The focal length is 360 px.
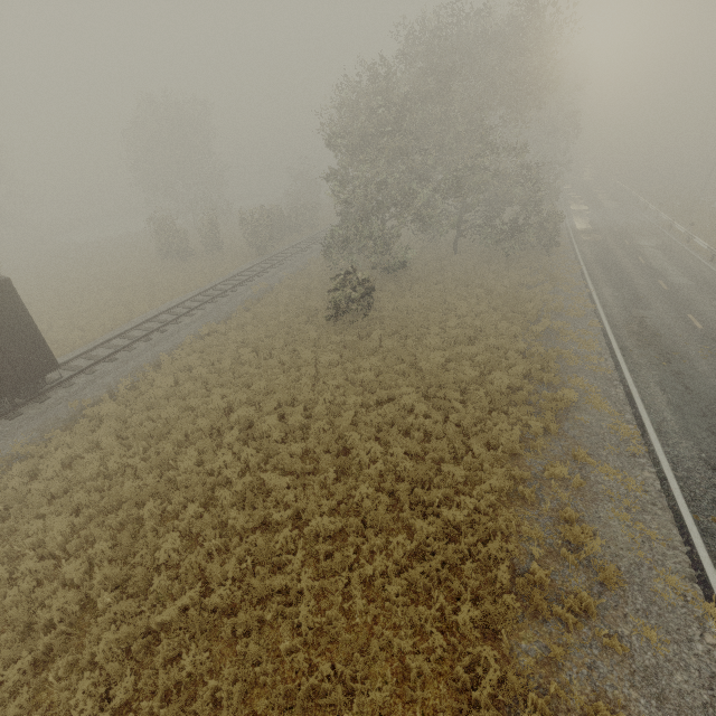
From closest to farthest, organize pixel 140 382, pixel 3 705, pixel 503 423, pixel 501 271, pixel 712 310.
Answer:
pixel 3 705 < pixel 503 423 < pixel 140 382 < pixel 712 310 < pixel 501 271

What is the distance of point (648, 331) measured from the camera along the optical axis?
16.2 meters

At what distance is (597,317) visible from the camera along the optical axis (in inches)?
715

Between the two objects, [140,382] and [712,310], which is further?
[712,310]

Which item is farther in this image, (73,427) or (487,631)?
(73,427)

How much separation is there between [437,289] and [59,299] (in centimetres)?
2669

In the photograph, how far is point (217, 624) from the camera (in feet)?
25.1

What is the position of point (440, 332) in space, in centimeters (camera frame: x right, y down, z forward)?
(405, -124, 1764)

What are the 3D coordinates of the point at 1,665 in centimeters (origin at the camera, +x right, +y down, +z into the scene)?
(-712, 614, 715)

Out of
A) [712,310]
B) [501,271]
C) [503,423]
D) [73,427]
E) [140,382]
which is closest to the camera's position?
[503,423]

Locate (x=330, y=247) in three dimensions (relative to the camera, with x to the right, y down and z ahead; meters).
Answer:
(-1.84, -7.41, 24.06)

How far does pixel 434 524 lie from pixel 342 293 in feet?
42.4

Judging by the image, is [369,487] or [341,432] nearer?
[369,487]

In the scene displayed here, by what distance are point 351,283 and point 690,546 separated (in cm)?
1593

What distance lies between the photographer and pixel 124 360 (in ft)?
55.1

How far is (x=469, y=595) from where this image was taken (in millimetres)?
7406

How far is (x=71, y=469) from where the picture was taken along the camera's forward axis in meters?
11.9

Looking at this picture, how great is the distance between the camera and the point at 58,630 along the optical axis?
755 centimetres

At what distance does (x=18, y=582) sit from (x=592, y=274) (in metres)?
29.3

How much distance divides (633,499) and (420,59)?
23308mm

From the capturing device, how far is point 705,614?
22.7 ft

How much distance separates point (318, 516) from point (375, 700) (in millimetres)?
3762

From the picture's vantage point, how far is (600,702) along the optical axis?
5.85 m
